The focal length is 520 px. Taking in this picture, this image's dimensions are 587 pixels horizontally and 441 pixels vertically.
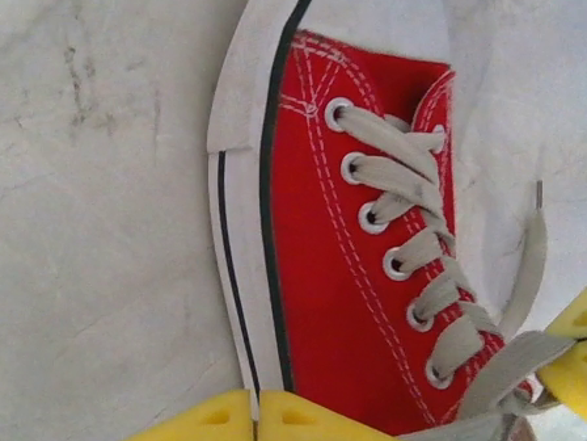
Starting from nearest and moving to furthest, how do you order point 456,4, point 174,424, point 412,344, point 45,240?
point 174,424, point 45,240, point 412,344, point 456,4

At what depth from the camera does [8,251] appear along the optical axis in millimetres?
124

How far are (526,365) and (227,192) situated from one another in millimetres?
92

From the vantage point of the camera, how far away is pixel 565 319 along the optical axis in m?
0.145

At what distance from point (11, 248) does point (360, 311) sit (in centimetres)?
9.8

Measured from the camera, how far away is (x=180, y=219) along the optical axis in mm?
157

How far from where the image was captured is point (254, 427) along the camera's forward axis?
76 mm

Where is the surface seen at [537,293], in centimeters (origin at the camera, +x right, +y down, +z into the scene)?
(13.9, 4.2, 30.4)

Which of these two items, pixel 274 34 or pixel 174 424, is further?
pixel 274 34

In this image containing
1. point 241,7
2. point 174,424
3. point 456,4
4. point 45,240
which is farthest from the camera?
point 456,4

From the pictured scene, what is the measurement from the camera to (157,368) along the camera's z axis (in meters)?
0.149

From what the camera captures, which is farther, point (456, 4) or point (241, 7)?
point (456, 4)

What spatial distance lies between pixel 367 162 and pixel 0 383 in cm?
11.5

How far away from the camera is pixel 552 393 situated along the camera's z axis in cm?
14.6

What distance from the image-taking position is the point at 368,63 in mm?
155

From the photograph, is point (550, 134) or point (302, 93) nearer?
point (302, 93)

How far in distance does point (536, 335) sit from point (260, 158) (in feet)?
0.289

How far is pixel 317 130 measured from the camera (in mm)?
150

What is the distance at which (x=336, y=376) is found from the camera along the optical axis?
0.150m

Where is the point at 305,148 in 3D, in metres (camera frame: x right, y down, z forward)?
(0.003, -0.021, 0.149)

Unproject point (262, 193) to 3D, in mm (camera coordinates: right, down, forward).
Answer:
(-9, -8, 145)

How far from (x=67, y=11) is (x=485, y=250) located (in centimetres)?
22.0

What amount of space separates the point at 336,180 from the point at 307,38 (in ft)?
0.135
